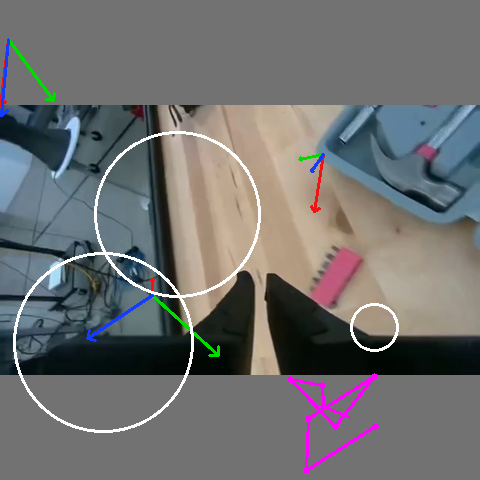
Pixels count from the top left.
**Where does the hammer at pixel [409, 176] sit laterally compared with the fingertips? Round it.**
11 cm to the right or so.

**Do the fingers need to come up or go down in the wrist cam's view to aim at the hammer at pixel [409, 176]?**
Move the hand up.

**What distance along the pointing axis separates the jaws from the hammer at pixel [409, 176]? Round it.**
Around 8 cm forward.

